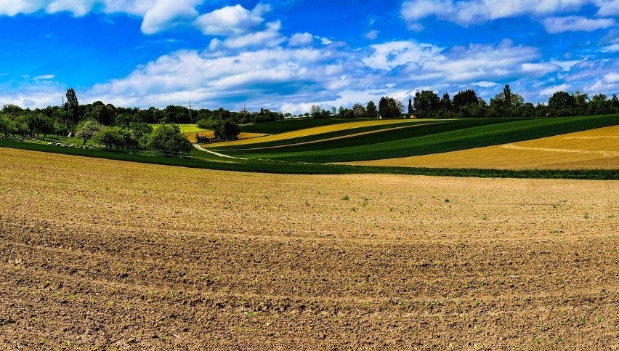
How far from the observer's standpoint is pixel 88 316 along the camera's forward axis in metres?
9.09

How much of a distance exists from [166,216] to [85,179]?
11.9m

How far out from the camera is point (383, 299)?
10.2 meters

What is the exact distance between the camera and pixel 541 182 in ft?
114

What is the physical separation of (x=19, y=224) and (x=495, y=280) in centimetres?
1290

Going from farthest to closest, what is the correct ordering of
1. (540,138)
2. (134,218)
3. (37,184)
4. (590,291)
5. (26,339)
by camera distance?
(540,138) → (37,184) → (134,218) → (590,291) → (26,339)

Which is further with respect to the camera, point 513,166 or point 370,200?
point 513,166

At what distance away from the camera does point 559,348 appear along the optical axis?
27.5 feet

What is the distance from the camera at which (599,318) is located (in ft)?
30.6

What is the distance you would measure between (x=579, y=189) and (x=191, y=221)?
82.3 ft

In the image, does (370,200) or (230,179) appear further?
(230,179)

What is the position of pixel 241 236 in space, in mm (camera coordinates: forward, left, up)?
(13695, 2003, -1799)

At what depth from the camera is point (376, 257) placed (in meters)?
12.3

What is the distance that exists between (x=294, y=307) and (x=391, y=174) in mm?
35969

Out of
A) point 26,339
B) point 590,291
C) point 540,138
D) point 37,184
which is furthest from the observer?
point 540,138

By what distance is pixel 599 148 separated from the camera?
178 ft

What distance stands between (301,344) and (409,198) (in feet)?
56.3

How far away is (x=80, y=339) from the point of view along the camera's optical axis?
8352 millimetres

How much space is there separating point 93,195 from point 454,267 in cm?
1483

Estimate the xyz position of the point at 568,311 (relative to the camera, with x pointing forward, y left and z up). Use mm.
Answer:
(9602, -5353, -2808)

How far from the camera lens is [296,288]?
34.4 ft

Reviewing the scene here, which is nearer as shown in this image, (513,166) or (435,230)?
(435,230)

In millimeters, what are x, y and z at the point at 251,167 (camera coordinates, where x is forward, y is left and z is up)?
(46125, 5734, 793)
